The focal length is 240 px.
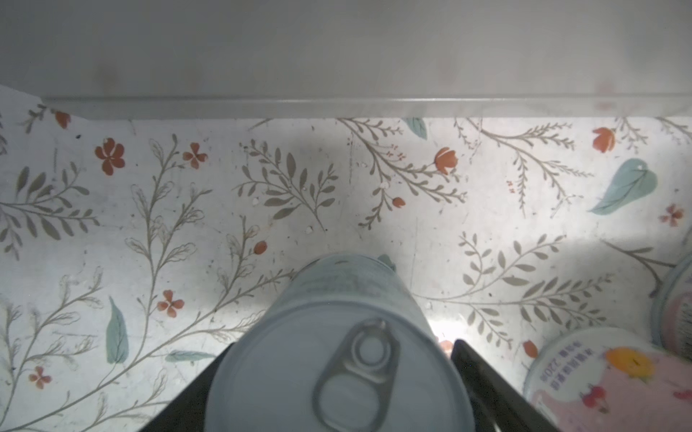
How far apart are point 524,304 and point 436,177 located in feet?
0.252

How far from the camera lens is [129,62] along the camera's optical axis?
76 mm

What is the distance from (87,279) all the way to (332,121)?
0.155 metres

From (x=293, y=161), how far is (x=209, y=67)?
5.2 centimetres

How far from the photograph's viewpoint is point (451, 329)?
0.418 feet

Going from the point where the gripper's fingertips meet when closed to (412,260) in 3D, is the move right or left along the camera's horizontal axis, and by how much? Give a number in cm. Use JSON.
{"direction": "right", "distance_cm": 3.5}

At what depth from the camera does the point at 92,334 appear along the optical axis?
134mm

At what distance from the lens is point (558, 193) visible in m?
0.122

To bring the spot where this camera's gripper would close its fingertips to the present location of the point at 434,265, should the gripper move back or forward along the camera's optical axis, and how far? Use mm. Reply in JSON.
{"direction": "forward", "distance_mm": 32}

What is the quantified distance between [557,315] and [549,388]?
33 millimetres

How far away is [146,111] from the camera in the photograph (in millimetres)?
113

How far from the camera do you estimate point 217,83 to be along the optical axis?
0.090 meters

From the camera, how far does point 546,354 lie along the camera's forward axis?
125 mm

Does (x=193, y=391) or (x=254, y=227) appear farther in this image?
(x=254, y=227)

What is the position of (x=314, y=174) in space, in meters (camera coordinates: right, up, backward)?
(-0.017, 0.020, -0.125)

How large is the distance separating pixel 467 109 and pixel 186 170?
0.141 metres

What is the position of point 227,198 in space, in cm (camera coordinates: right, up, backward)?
(-6.2, 0.9, -12.7)

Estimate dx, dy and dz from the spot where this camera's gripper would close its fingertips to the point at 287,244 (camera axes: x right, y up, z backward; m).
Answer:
(-0.030, 0.037, -0.033)

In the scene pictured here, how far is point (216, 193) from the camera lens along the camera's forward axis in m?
0.127

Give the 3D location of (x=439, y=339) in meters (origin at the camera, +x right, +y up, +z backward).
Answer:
(0.049, -0.061, -0.128)

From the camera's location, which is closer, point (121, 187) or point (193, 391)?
point (193, 391)

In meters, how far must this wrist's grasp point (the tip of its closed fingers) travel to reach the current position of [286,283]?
0.050

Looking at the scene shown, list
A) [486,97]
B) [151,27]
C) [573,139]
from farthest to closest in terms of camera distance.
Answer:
[573,139], [486,97], [151,27]

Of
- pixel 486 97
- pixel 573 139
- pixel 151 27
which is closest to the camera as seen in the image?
pixel 151 27

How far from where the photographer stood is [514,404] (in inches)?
2.51

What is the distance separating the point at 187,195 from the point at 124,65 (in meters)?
0.062
